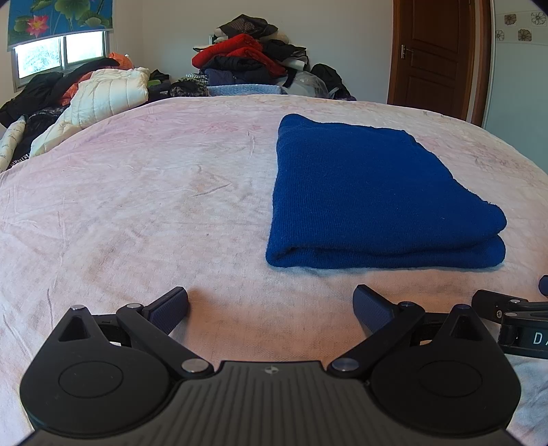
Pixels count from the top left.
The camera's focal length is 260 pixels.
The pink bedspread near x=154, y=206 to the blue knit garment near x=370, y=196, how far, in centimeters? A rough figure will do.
19
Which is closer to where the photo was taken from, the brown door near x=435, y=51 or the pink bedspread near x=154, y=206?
pink bedspread
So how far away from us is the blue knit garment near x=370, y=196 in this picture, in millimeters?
184
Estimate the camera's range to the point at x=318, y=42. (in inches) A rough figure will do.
73
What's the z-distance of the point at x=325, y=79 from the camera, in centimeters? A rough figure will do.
186
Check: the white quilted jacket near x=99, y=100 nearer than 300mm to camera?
No
